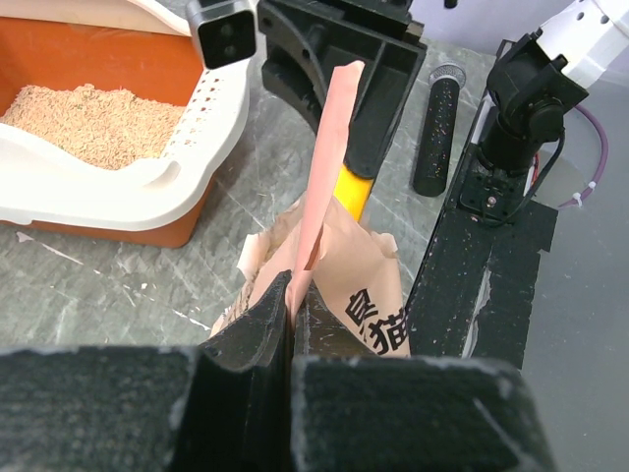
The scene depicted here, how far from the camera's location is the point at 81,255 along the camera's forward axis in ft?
1.384

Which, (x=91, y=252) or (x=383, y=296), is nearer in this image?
(x=383, y=296)

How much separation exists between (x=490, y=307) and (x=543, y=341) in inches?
2.26

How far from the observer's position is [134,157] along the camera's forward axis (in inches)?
19.05

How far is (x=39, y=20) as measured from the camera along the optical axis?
470 millimetres

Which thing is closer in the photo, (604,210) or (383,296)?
(383,296)

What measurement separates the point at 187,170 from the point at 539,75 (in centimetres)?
34.3

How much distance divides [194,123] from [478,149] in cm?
35.3

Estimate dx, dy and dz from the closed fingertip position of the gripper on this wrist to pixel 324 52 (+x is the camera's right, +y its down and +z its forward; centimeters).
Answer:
(1.3, -12.6, 7.4)

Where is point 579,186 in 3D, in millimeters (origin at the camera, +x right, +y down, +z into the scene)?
(337, -66, 481)

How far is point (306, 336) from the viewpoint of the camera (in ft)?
0.283

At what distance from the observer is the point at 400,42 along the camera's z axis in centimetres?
21.4

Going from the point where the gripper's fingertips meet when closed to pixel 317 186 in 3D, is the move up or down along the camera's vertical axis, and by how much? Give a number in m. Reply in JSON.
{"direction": "up", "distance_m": 0.033}

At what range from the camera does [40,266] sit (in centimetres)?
41.3

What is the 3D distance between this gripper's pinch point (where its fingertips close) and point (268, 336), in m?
0.063

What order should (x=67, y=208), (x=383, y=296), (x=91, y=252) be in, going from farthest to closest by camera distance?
(x=91, y=252) > (x=67, y=208) > (x=383, y=296)

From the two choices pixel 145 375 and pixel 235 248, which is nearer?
pixel 145 375

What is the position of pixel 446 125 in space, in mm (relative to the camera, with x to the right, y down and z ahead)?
(172, -146, 493)

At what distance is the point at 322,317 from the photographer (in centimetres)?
10.0

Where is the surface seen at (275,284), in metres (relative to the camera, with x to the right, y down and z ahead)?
(-0.013, 0.015, 0.129)

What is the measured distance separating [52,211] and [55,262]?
130 mm

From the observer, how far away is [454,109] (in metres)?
0.511

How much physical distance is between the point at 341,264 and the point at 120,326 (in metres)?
0.312

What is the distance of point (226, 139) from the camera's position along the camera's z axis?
1.217 feet

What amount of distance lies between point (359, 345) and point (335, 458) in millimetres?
55

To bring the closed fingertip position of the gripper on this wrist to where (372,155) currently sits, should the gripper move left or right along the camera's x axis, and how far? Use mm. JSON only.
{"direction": "right", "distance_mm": 38}

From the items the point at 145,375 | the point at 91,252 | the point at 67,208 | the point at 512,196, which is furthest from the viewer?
the point at 512,196
